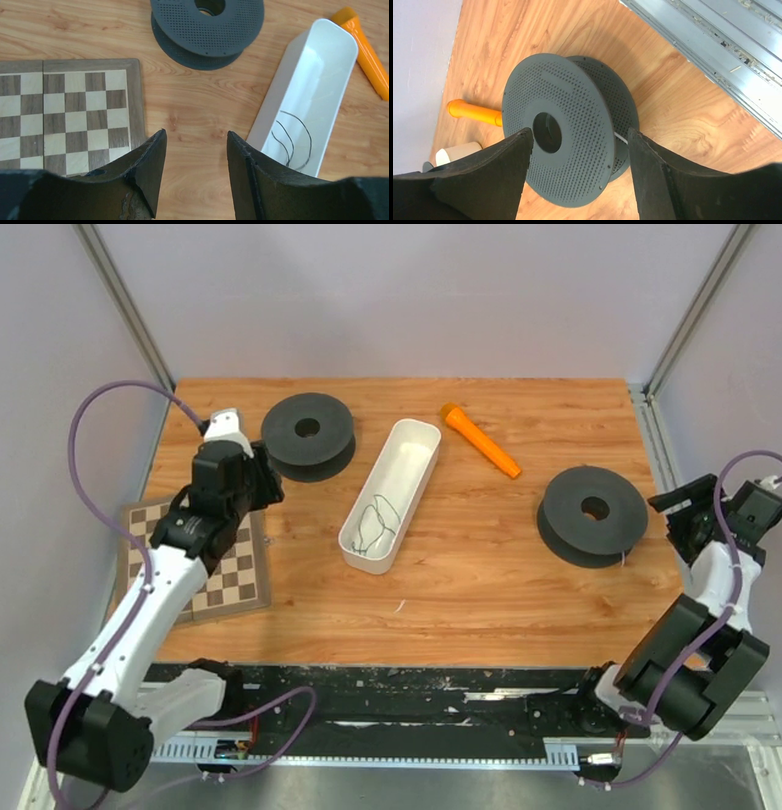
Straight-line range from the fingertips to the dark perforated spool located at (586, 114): 6 cm.
